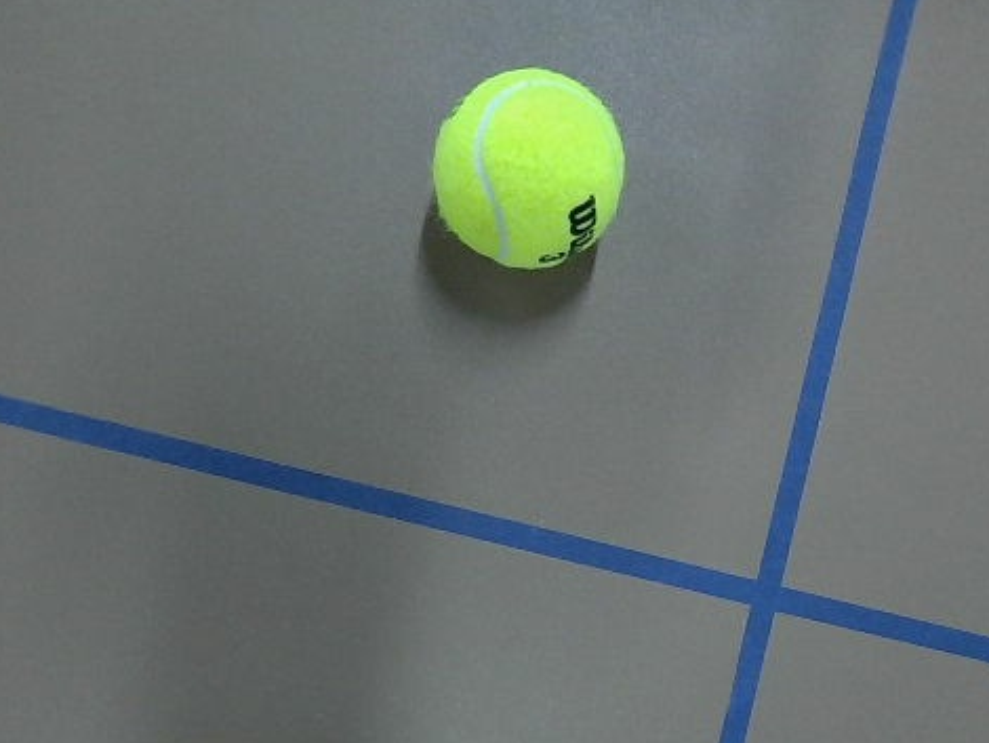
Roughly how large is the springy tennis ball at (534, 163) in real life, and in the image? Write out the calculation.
True size ≈ 6.7 cm
Endpoints: (466, 244), (593, 95)
Size in pixels = sqrt((593 - 466)^2 + (244 - 95)^2) = 196 px
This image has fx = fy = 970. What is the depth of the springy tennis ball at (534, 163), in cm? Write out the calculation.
Depth = focal length * true size / size in pixels = 970 * 6.7 / 196 = 33.2 cm
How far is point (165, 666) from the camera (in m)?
0.361
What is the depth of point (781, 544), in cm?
38.7
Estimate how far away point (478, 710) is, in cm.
37.2
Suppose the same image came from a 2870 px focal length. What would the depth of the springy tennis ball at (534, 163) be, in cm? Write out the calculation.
Depth = focal length * true size / size in pixels = 2870 * 6.7 / 196 = 98.1 cm
